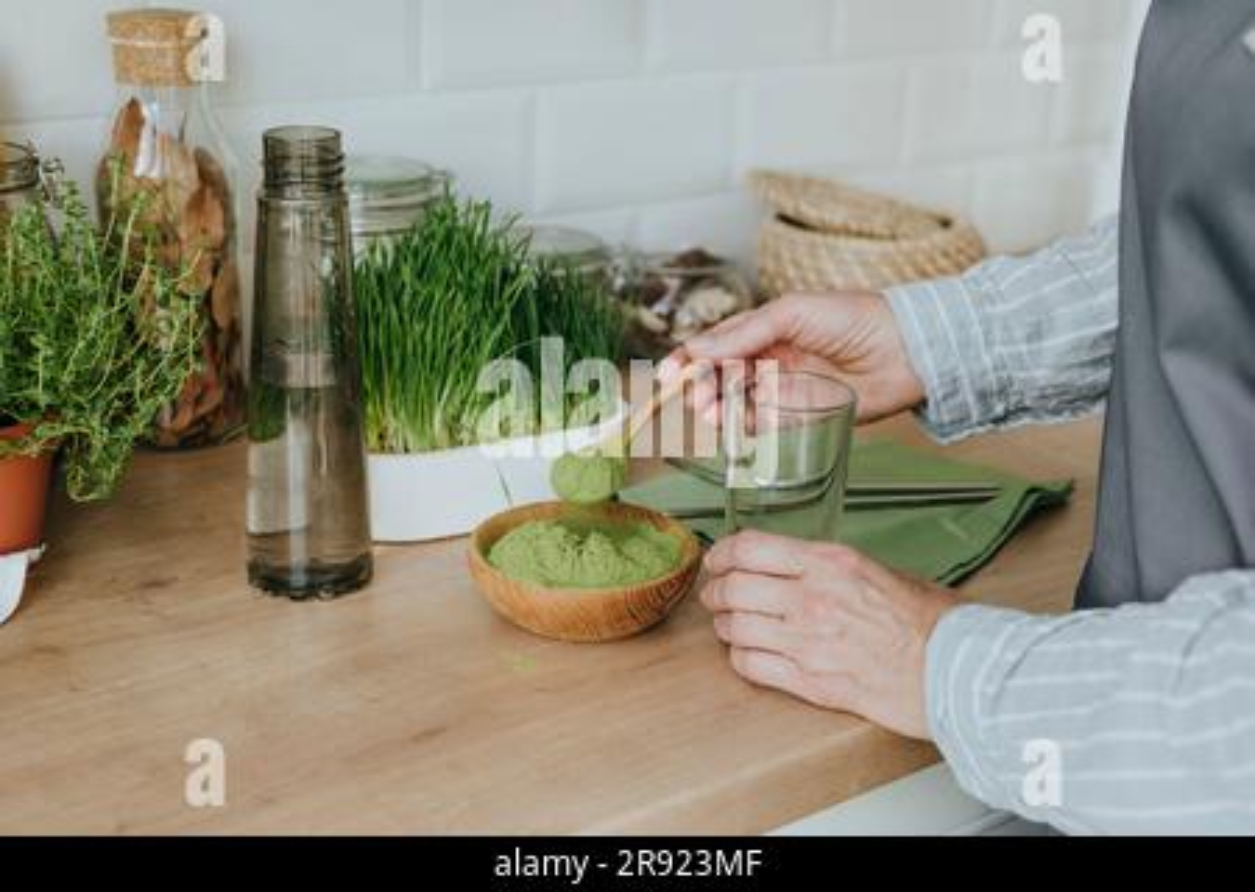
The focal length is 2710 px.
| the woven straw basket seen at [852, 238] range from camera (meters) | 1.78 |
| camera-to-clear glass bottle with water seen at [305, 380] distance (meters) | 1.32 |
| depth of the green cloth napkin seen at [896, 525] (meters) | 1.46 |
| lens-to-white planter box seen at [467, 483] distance (meters) | 1.42 |
| the spot at pixel [904, 670] or the spot at pixel [874, 352] farther away | spot at pixel [874, 352] |
| the wooden bowl seen at [581, 600] distance from lens (meters) | 1.29 |
